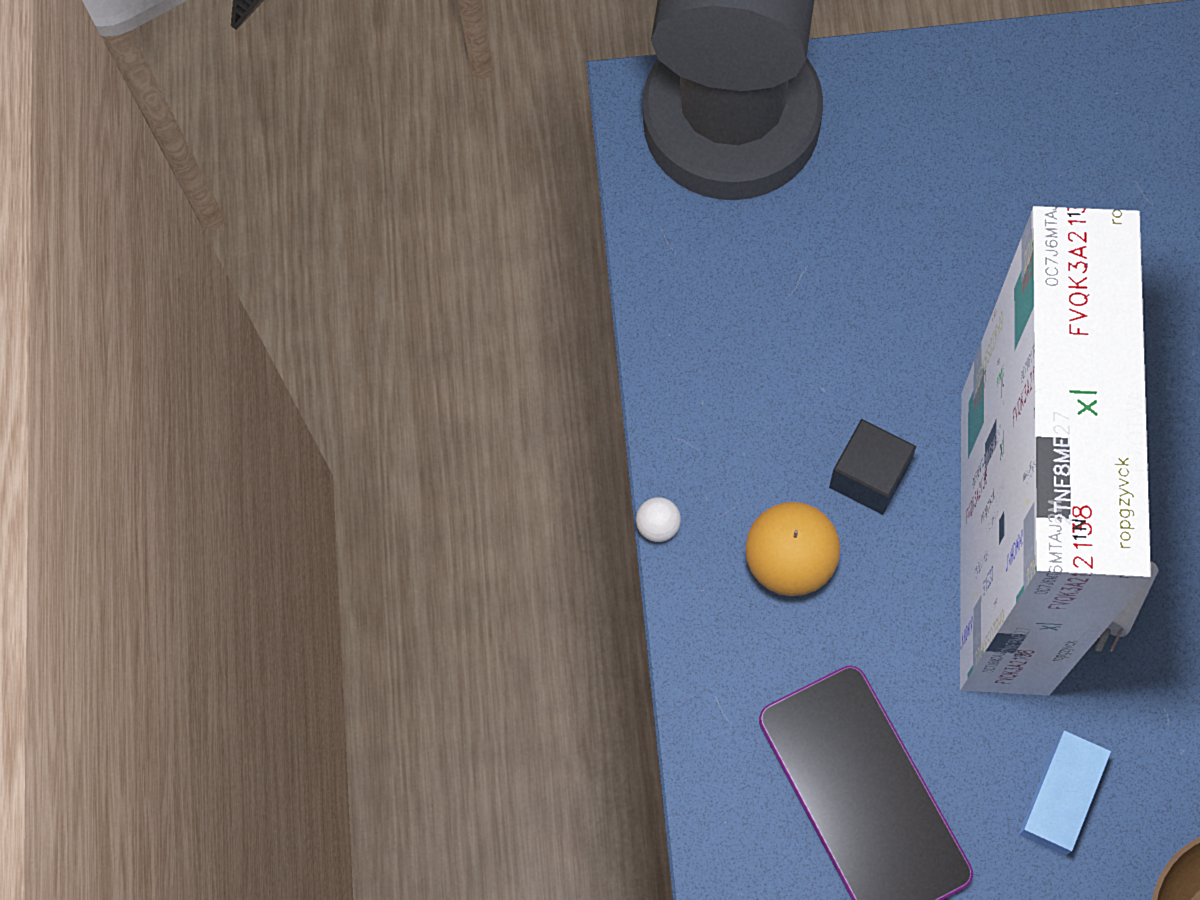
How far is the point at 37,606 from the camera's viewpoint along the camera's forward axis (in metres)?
1.035

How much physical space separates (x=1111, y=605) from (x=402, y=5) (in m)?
1.615

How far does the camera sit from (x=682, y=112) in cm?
131.1

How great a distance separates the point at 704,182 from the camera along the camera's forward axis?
130.6cm

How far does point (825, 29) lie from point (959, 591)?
4.200ft

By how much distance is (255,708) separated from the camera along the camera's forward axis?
1.600 m

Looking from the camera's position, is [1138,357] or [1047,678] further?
[1047,678]

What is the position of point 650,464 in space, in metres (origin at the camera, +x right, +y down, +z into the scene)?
(0.034, 0.010, 1.265)

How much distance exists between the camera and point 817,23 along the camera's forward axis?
7.724ft

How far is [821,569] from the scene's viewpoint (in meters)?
1.190

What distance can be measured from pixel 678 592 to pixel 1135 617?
0.289 meters

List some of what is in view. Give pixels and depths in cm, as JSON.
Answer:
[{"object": "box", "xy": [1054, 454], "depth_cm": 96.5}, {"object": "block", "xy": [1064, 793], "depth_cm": 116.0}]

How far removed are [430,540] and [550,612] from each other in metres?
0.161

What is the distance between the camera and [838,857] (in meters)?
1.165

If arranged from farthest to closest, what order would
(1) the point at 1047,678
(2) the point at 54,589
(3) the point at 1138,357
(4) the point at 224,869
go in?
(4) the point at 224,869
(1) the point at 1047,678
(2) the point at 54,589
(3) the point at 1138,357

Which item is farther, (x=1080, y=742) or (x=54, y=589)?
(x=1080, y=742)

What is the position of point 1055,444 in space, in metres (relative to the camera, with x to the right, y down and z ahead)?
(0.232, -0.003, 0.967)

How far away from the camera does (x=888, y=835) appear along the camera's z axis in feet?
3.835
